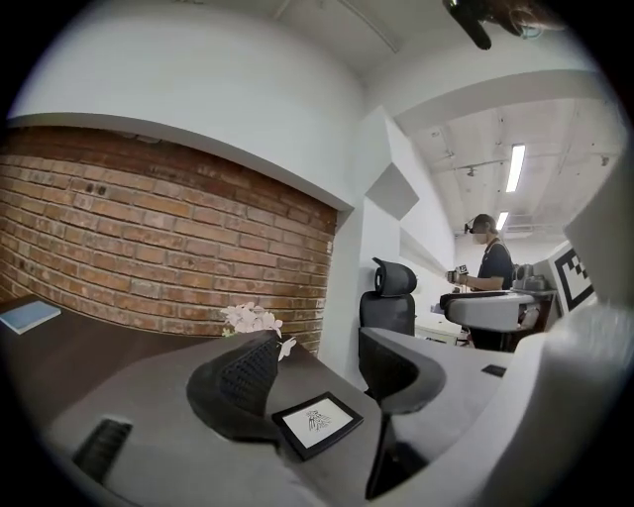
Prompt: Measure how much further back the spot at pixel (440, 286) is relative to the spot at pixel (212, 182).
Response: about 238.5 cm

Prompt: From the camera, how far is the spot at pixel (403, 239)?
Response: about 126.1 cm

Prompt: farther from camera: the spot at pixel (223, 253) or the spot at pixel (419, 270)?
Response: the spot at pixel (419, 270)

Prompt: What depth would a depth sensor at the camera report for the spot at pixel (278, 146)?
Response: about 49.3 cm

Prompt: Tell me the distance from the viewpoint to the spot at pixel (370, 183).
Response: about 68.6 cm

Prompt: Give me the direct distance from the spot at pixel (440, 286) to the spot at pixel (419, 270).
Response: about 184.1 cm

